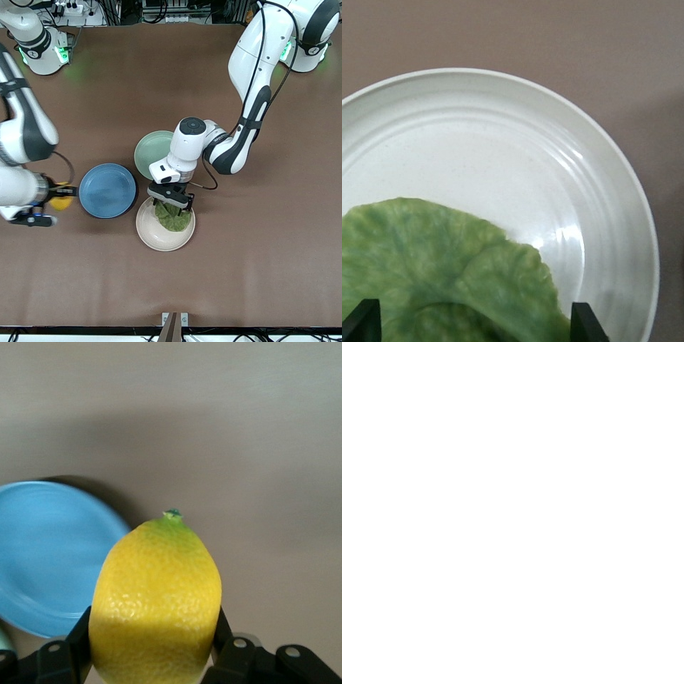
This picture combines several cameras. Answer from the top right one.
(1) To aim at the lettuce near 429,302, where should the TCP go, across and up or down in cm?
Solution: left: 2.3 centimeters, then up: 0.8 centimeters
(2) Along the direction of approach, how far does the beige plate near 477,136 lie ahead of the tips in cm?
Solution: 4.7 centimeters
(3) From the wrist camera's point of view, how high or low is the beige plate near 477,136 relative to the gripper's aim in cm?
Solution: up: 9.2 centimeters
